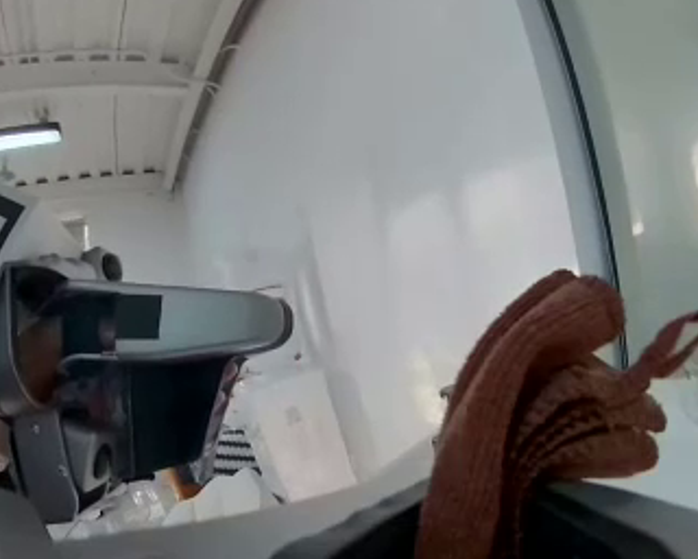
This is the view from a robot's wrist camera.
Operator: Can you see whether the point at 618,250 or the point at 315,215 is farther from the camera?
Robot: The point at 315,215 is further away.
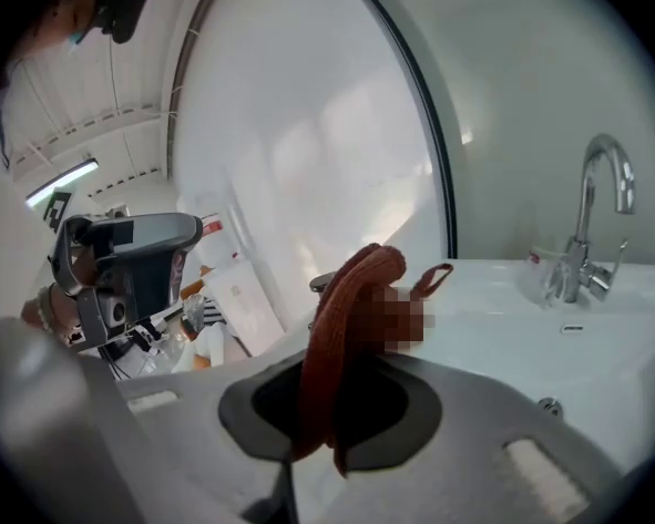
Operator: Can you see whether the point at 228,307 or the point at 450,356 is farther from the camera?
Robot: The point at 228,307 is further away.
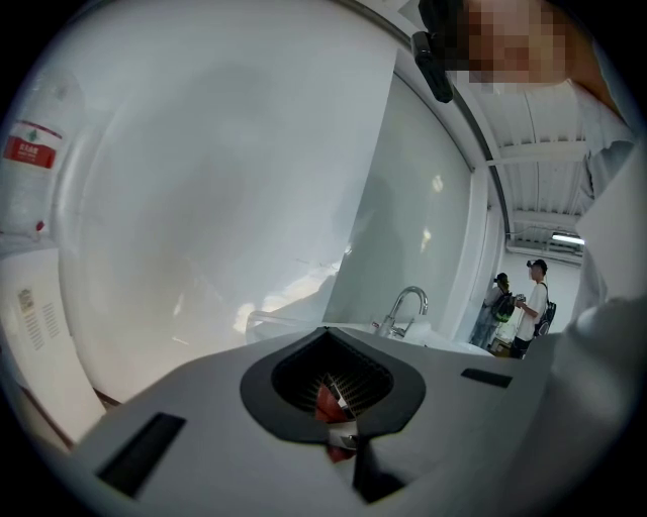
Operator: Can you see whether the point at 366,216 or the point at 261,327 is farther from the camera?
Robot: The point at 366,216 is further away.
